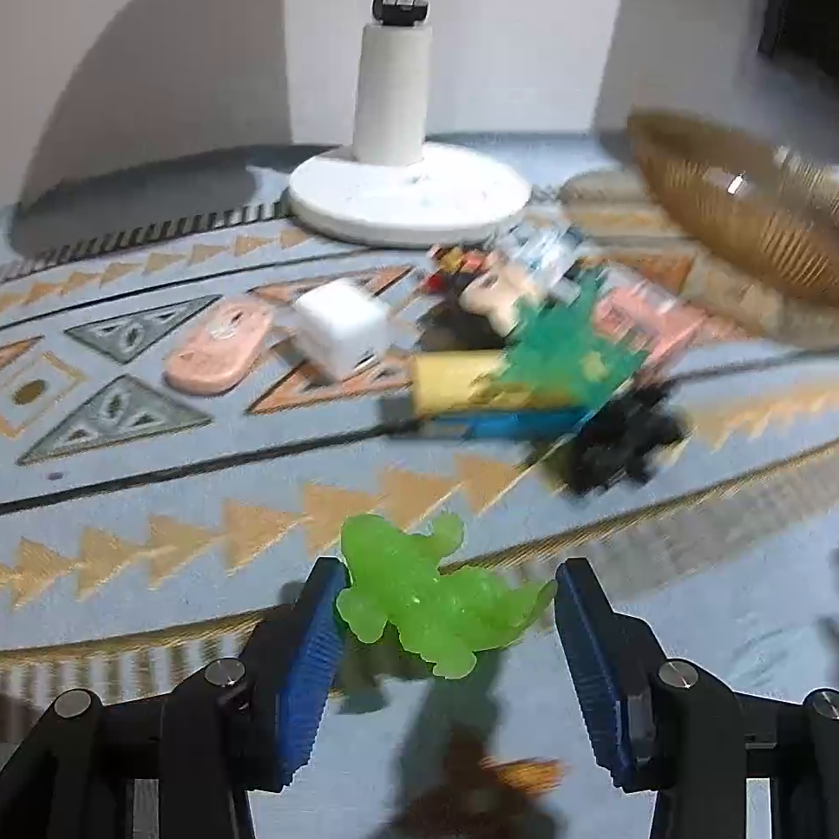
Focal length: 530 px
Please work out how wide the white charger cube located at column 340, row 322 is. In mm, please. 38 mm
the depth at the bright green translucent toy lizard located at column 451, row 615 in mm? 109 mm
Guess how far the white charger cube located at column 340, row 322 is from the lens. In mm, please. 191 mm
